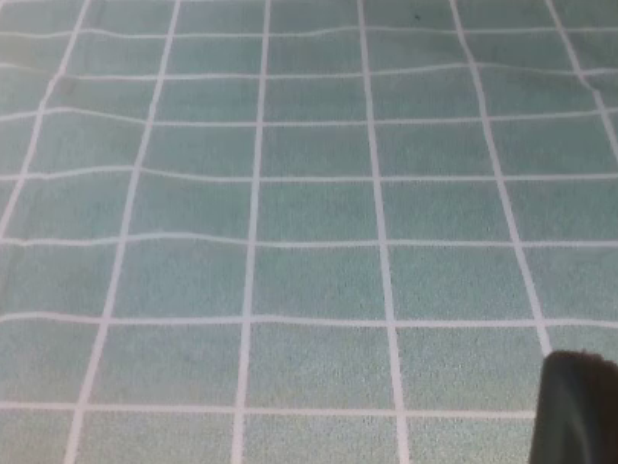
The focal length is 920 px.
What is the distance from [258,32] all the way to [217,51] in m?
0.026

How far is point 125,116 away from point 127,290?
106 mm

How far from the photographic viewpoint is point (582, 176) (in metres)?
0.359

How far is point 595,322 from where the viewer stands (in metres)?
0.303

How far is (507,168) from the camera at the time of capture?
0.362 m

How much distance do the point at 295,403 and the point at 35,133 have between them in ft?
0.582

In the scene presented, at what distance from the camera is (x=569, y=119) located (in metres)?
0.387

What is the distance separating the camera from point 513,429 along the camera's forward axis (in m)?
0.271

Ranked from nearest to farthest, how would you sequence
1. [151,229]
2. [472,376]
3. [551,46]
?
[472,376] → [151,229] → [551,46]

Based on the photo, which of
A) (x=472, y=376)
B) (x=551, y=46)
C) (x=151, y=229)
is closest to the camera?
(x=472, y=376)

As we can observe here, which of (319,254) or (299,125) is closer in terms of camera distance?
(319,254)

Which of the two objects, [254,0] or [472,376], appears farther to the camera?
[254,0]

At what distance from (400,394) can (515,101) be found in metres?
0.167

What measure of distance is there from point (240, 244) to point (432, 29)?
0.173 m

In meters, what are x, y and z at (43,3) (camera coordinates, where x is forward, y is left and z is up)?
(0.467, 0.136, 0.117)

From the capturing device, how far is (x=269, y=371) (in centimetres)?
28.7

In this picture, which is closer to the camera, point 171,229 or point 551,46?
point 171,229

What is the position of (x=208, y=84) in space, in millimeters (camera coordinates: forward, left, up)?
(409, 45, 66)

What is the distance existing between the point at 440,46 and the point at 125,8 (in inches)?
6.23

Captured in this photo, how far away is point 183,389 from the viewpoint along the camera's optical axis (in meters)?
0.281

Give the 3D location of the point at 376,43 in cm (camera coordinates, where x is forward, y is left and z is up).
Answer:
(43.6, -3.1, 8.8)

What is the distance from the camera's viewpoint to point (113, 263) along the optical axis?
1.060 ft

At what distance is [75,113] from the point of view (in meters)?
0.392
